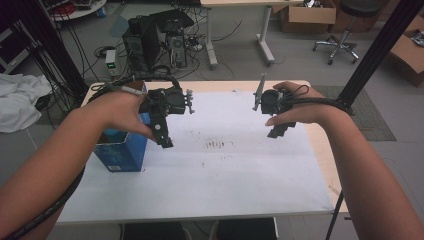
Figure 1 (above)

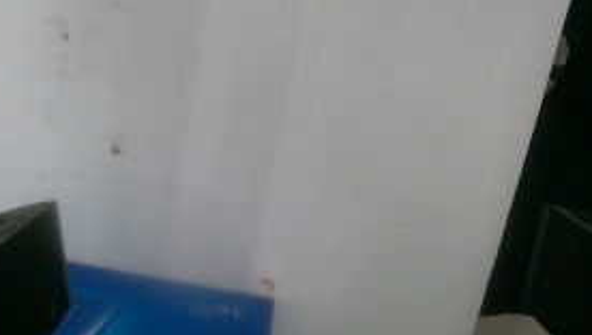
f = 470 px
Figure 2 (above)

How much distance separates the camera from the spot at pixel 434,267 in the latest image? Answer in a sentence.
The distance from the camera to the spot at pixel 434,267 in the latest image comes out to 0.315 meters.
